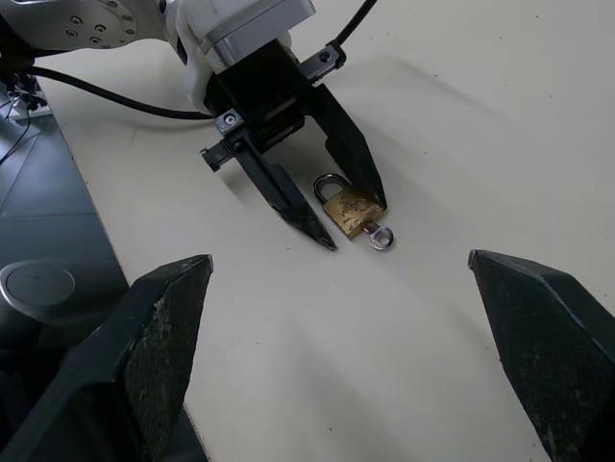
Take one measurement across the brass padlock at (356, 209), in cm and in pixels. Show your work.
Real span ≈ 2.2 cm
Opposite edges: (338, 227), (367, 199)
Apparent span = √((367 − 338)² + (227 − 199)²) = 40 px
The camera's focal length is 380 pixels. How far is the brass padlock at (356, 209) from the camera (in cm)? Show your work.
Depth = focal length × real span ÷ apparent span = 380 × 2.2 ÷ 40 = 20.9 cm
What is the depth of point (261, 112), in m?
0.180
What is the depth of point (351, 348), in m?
0.173
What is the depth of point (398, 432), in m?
0.152
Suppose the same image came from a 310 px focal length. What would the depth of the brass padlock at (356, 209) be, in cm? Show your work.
Depth = focal length × real span ÷ apparent span = 310 × 2.2 ÷ 40 = 17.1 cm
